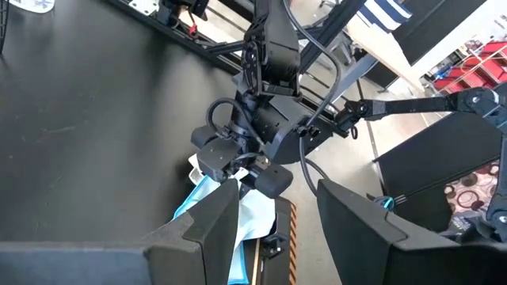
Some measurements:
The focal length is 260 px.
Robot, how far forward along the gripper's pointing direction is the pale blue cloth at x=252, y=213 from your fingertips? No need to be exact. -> 27 centimeters.
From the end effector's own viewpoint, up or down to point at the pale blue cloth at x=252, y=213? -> Down.
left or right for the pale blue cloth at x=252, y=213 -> Left.
